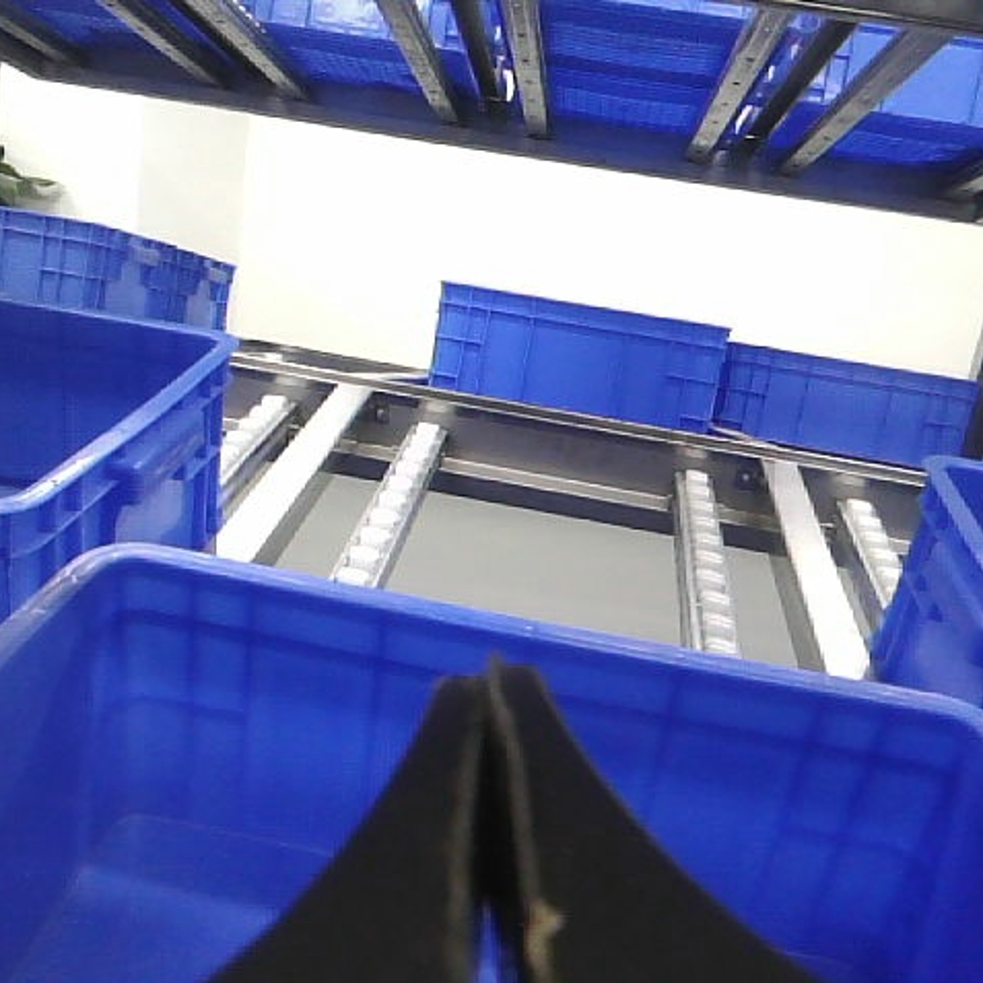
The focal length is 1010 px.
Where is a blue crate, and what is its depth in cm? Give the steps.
Pixel: (540, 351)
Endpoints: (437, 334), (716, 381)
Apparent size = √((716 - 437)² + (381 - 334)²) = 283 px
Real size ≈ 42.4 cm
Distance = focal length · real size / apparent size = 1010 · 42.4 / 283 = 151.3 cm
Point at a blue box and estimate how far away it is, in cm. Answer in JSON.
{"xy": [837, 407], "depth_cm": 185.5}
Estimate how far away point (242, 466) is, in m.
0.991
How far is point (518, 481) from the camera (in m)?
1.143
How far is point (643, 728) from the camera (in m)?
0.481
